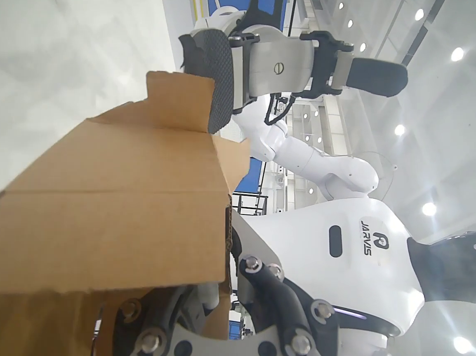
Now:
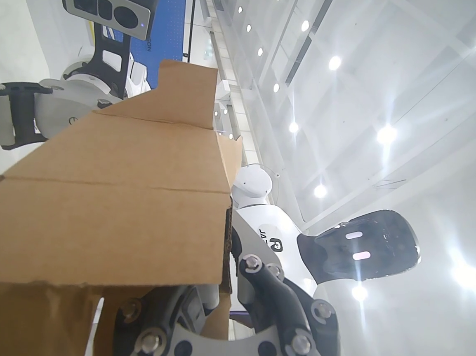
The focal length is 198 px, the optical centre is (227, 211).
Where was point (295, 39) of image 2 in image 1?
[406, 30]
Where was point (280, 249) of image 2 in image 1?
[385, 246]
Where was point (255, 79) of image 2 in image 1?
hidden
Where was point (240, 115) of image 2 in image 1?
[333, 117]
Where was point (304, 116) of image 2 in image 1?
[416, 116]
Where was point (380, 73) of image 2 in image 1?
out of view
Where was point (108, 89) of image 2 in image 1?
hidden
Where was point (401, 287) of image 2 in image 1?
out of view
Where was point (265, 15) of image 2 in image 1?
[371, 8]
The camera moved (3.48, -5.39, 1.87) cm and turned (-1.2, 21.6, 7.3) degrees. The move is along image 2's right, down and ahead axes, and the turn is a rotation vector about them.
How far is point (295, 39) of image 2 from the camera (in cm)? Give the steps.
Match in image 1: (406, 30)
Lens distortion: too large to triangulate
Depth by eye ≈ 440.2 cm
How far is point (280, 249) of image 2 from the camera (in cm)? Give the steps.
Match in image 1: (385, 246)
Lens distortion: too large to triangulate
Depth by eye ≈ 42.9 cm
